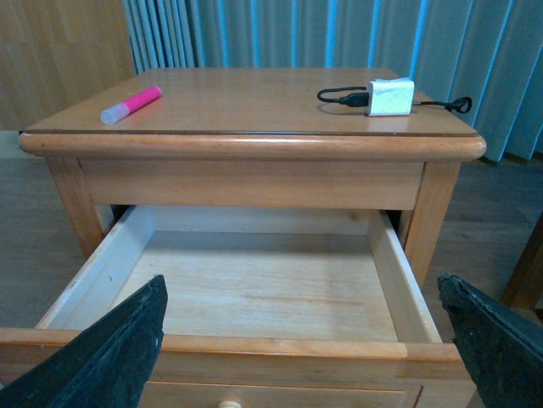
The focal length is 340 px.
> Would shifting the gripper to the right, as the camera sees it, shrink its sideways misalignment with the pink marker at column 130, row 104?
no
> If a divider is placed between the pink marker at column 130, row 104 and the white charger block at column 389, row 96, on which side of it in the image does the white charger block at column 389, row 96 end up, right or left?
right
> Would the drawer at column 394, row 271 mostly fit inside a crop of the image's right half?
yes
